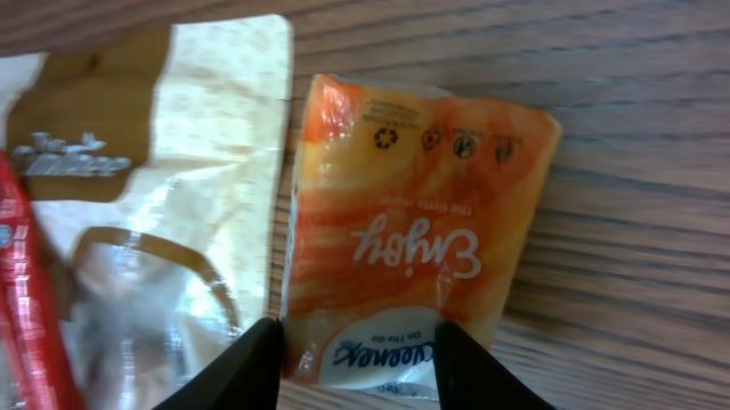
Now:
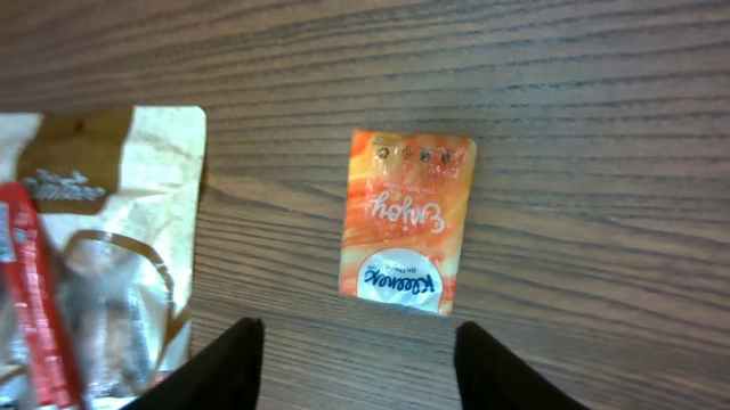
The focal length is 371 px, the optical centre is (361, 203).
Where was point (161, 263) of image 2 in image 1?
[219, 281]
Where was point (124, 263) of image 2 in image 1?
[161, 281]
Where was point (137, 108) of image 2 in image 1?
[178, 28]
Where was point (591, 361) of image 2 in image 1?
out of view
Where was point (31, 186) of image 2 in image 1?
[23, 157]
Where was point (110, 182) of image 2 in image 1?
[137, 148]
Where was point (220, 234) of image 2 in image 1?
hidden
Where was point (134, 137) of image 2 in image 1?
[173, 72]
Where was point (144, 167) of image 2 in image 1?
[190, 122]
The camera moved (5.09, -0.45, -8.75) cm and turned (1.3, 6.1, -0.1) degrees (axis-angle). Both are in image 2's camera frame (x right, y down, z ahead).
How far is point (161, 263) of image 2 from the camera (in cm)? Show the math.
Same point in image 1: (219, 281)
Lens distortion: small
Without the rotation = (219, 281) rotated by (-1.3, -6.1, 0.1) degrees = (171, 294)
Shift in y = 294 - 263 = 31 px
Pixels from centre = 294 - 203 = 91 px
Depth = (focal length * move down - pixels from centre * move ahead) / shift = (371 * (-0.45) - 91 * (-8.75)) / 31 = (-166.95 - (-796.25)) / 31 = 629.3 / 31 = 20.3 cm
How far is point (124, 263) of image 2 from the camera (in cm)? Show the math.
Same point in image 1: (161, 281)
Lens distortion: small
Without the rotation = (161, 281) rotated by (-1.3, -6.1, 0.1) degrees = (105, 295)
Shift in y = 295 - 263 = 32 px
Pixels from centre = 295 - 203 = 92 px
Depth = (focal length * move down - pixels from centre * move ahead) / shift = (371 * (-0.45) - 92 * (-8.75)) / 32 = (-166.95 - (-805)) / 32 = 638.05 / 32 = 19.9 cm
